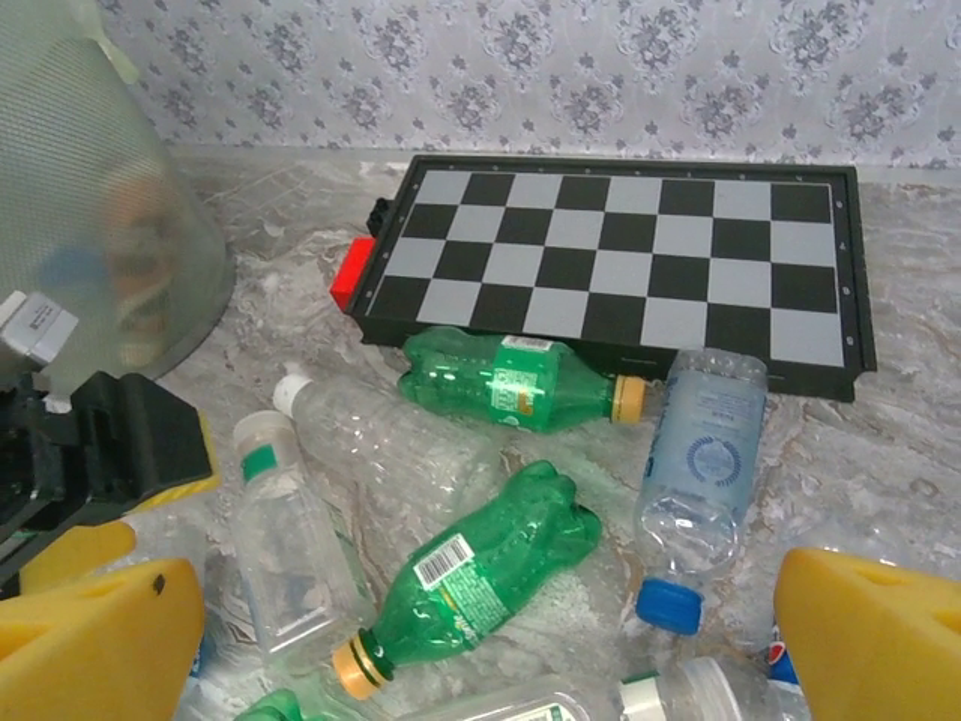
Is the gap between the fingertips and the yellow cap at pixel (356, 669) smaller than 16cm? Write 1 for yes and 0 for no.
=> 0
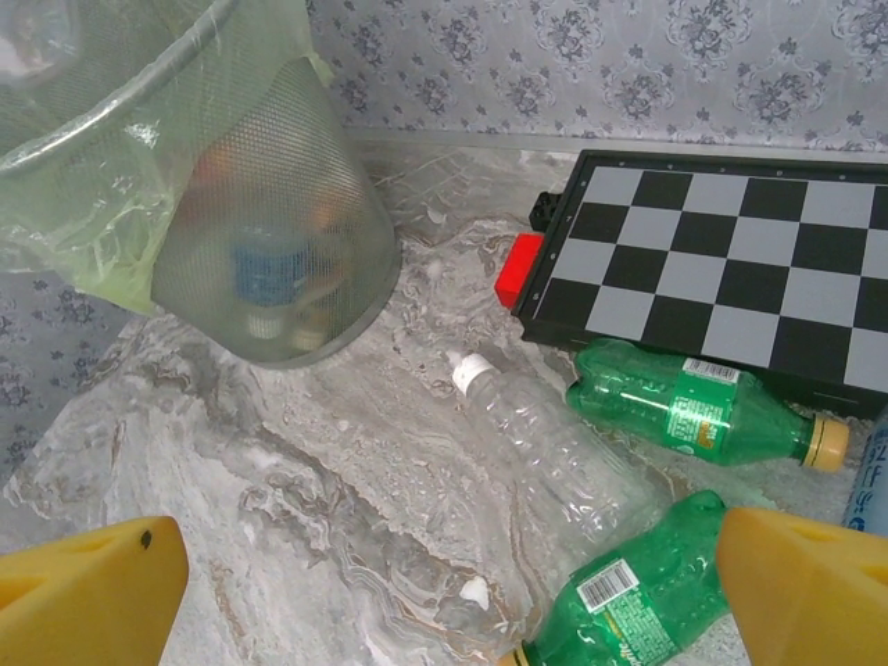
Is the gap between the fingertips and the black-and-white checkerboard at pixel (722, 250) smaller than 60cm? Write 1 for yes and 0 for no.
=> 1
